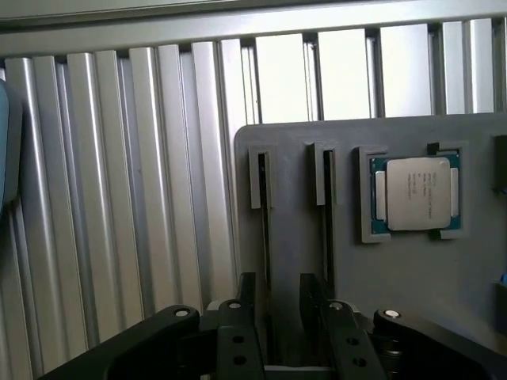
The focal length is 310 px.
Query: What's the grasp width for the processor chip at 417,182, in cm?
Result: 3.8 centimeters.
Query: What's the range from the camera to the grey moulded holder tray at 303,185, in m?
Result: 0.195 meters.
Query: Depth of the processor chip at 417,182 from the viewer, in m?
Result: 0.180 meters.
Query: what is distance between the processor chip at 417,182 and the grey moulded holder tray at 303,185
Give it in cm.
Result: 6.6 centimeters.
